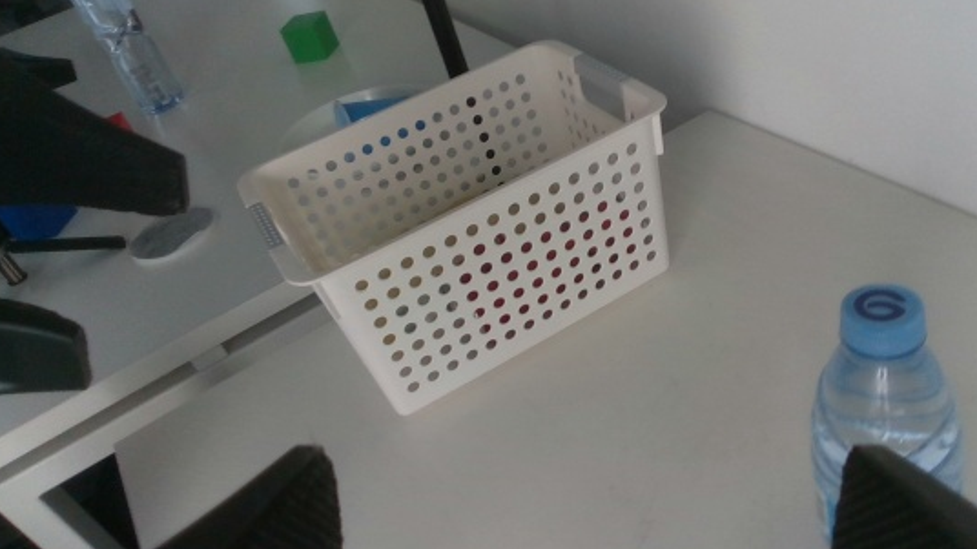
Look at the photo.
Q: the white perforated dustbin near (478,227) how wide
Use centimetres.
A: About 25.1 cm, judging by the image.
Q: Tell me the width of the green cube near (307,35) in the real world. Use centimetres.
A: It's about 6.9 cm across.
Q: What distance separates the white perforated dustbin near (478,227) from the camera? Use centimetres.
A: That's 51.6 cm.
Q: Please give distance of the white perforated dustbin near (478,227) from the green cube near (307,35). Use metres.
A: roughly 0.691 m
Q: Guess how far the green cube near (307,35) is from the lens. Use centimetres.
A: It's roughly 108.4 cm from the lens.
